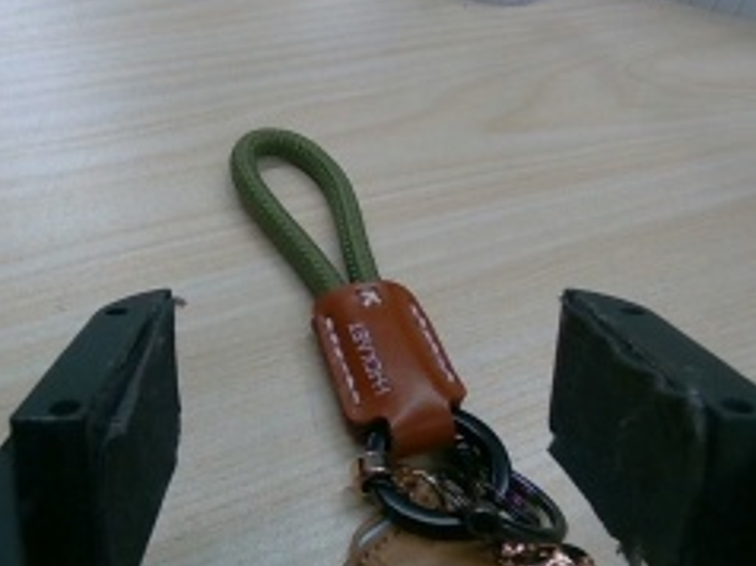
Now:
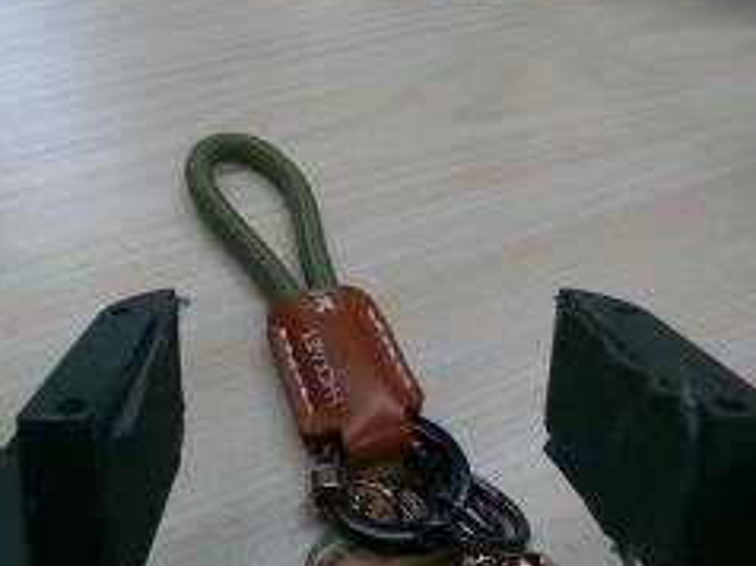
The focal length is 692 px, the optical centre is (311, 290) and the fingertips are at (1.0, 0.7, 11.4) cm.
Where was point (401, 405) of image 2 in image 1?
[445, 398]
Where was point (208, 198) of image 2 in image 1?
[253, 190]
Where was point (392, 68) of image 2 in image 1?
[426, 76]
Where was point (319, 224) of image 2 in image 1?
[361, 221]
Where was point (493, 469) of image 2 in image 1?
[528, 464]
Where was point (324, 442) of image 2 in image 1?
[369, 429]
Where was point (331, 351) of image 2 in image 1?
[378, 343]
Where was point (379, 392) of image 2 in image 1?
[423, 384]
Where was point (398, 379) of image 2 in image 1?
[441, 373]
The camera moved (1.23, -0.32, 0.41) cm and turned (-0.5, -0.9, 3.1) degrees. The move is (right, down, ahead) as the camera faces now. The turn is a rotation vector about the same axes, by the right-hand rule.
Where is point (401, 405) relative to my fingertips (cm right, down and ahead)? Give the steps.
In image 1: (445, 398)
Lens distortion: small
With the camera's turn undone = (445, 398) rotated by (0.5, 0.9, -3.1) degrees = (462, 384)
Parallax in x = 462 - 401 = 61 px
Pixels from centre = 462 - 311 = 151 px
Depth = (focal length * move right - pixels from centre * move ahead) / parallax = (692 * 1.23 - 151 * 0.41) / 61 = (851.16 - 61.91) / 61 = 789.25 / 61 = 12.9 cm
Right of the camera = (x - centre x) * depth / focal length = (401 - 311) * 12.9 / 692 = 1.7 cm
Down from the camera = (y - centre y) * depth / focal length = (405 - 290) * 12.9 / 692 = 2.1 cm
From the fingertips = (right, down, depth) - fingertips = (1.7, 2.1, 12.9) - (1.0, 0.7, 11.4) = (0.7, 1.4, 1.5) cm
Between the fingers? no
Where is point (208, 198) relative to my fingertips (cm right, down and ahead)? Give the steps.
In image 1: (253, 190)
Lens distortion: small
With the camera's turn undone = (253, 190) rotated by (0.5, 0.9, -3.1) degrees = (258, 187)
Parallax in x = 258 - 208 = 50 px
Pixels from centre = 258 - 311 = -53 px
Depth = (focal length * move right - pixels from centre * move ahead) / parallax = (692 * 1.23 - (-53) * 0.41) / 50 = (851.16 - (-21.73)) / 50 = 872.89 / 50 = 17.5 cm
Right of the camera = (x - centre x) * depth / focal length = (208 - 311) * 17.5 / 692 = -2.6 cm
Down from the camera = (y - centre y) * depth / focal length = (198 - 290) * 17.5 / 692 = -2.3 cm
From the fingertips = (right, down, depth) - fingertips = (-2.6, -2.3, 17.5) - (1.0, 0.7, 11.4) = (-3.6, -3.0, 6.1) cm
Between the fingers? no
